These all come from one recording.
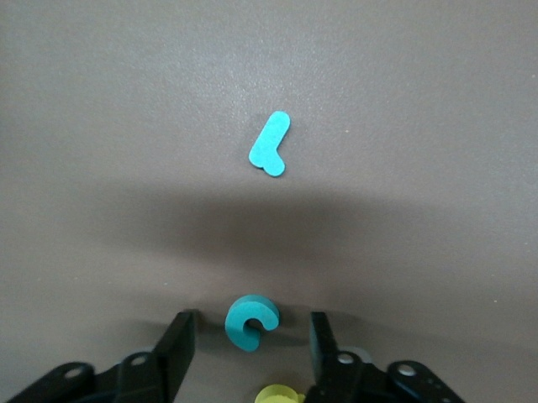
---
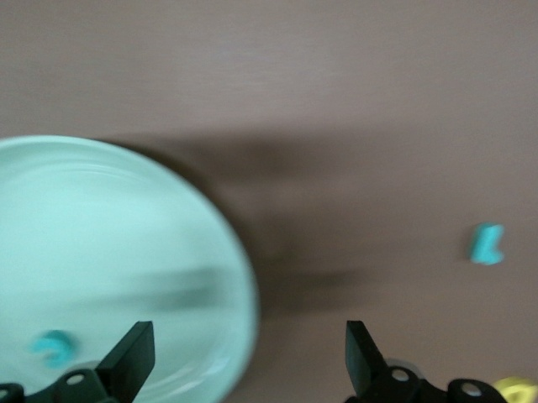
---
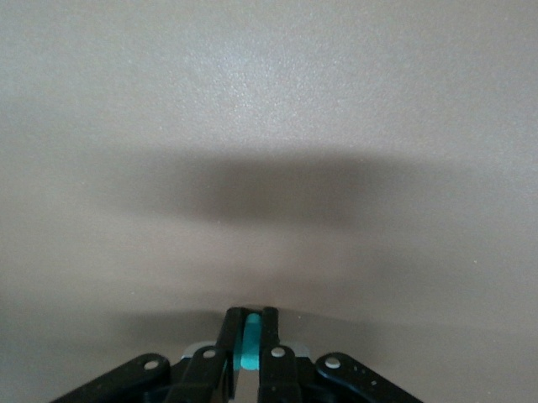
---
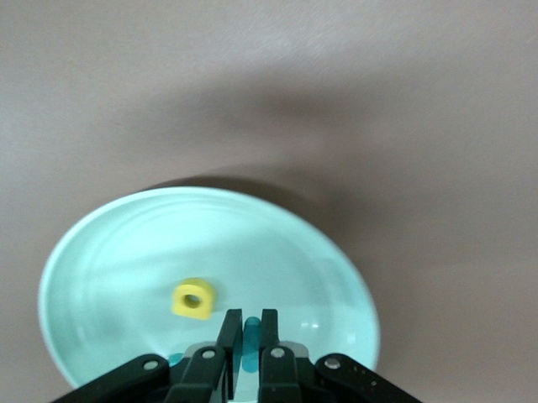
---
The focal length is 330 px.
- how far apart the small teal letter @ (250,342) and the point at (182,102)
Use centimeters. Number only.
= 12
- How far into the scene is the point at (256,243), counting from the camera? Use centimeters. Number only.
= 18
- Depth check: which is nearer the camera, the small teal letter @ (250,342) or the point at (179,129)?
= small teal letter @ (250,342)
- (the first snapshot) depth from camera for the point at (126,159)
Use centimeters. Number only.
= 14
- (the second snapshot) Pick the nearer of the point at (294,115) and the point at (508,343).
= point at (294,115)
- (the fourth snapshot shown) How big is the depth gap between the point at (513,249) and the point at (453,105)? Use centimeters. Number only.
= 3
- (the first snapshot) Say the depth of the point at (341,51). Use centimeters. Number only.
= 14
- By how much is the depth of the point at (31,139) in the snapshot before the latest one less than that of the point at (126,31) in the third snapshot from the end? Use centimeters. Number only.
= 3
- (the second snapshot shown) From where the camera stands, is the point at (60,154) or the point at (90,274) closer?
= point at (60,154)
